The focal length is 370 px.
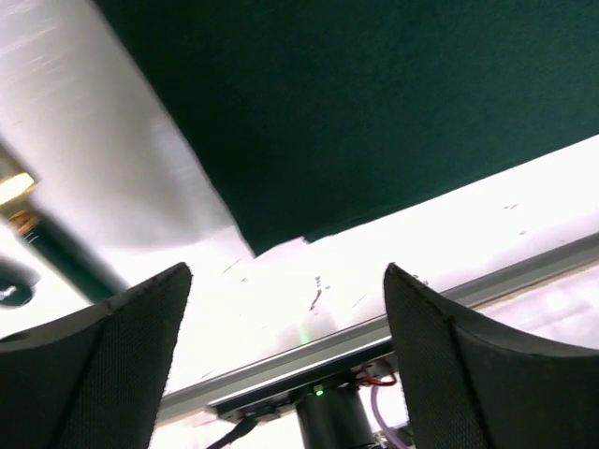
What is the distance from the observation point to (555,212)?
0.228 m

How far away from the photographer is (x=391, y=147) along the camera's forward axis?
0.140m

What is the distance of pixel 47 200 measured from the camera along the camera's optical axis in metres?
0.126

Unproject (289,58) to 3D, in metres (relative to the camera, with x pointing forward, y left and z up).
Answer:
(0.103, 0.003, 0.048)

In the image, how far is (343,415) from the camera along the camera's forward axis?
1.022 feet

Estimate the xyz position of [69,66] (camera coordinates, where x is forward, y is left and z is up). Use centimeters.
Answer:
(9.7, 6.1, 4.3)

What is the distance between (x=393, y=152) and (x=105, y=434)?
0.127 meters

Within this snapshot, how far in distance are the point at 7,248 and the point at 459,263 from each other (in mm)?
246

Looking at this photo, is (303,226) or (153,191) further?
(303,226)

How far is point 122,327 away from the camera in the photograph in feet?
0.311

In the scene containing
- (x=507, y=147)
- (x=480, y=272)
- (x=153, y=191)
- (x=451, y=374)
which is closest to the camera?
(x=451, y=374)

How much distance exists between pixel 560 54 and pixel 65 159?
0.559 ft

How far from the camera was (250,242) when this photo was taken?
0.555ft

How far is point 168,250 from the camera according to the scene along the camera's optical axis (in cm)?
16.3

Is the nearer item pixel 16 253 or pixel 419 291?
pixel 419 291

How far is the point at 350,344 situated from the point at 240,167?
0.227 metres

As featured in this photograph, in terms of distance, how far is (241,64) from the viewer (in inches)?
4.02

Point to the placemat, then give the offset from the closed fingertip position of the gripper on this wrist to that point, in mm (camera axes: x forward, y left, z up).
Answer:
[374, 112], offset (-24, -32, 56)
